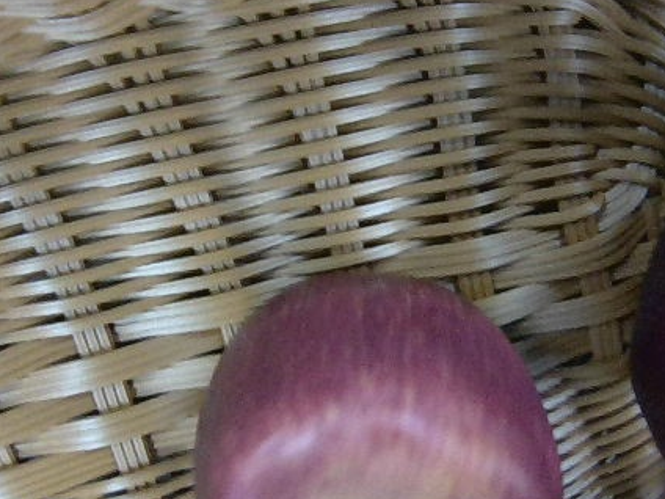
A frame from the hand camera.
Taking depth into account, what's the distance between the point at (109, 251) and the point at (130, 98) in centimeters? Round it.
4 centimetres

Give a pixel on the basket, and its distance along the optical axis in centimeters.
(214, 204), 17 centimetres

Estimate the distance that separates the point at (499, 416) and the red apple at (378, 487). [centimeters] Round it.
3 centimetres

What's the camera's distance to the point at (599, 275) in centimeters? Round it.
19 centimetres

